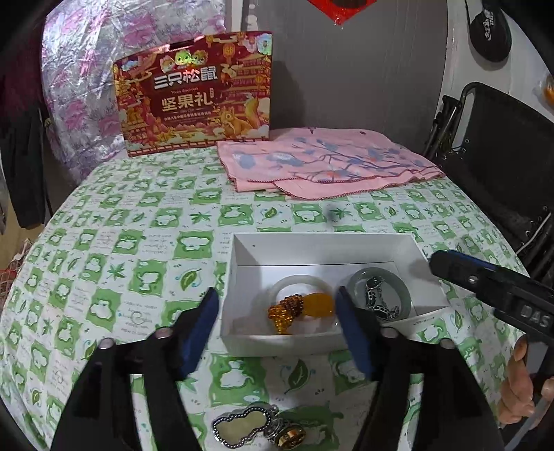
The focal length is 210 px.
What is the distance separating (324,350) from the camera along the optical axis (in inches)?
5.77

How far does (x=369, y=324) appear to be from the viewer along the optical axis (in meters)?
0.079

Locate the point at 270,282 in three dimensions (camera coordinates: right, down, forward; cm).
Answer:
(-0.7, 4.4, 20.0)

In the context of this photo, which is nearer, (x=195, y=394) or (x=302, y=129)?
(x=195, y=394)

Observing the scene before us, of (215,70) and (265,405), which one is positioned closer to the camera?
(265,405)

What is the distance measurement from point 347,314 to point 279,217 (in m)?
0.189

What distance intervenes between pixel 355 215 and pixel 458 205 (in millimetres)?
305

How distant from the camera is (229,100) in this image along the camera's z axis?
1.314ft

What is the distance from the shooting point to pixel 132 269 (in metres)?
0.193

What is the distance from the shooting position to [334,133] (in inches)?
23.26

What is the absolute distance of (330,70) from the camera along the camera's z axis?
524 millimetres

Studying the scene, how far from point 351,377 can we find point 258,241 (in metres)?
0.143

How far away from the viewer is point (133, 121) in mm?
392

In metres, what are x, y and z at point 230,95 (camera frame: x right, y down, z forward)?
(-0.106, -0.313, 0.392)

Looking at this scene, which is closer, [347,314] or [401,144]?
[347,314]

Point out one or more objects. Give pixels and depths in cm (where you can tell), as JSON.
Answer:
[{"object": "white cardboard box", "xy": [277, 338], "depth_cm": 11.9}, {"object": "amber bead string", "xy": [287, 309]}]

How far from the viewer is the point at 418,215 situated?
30.1 cm

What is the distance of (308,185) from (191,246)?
0.190m
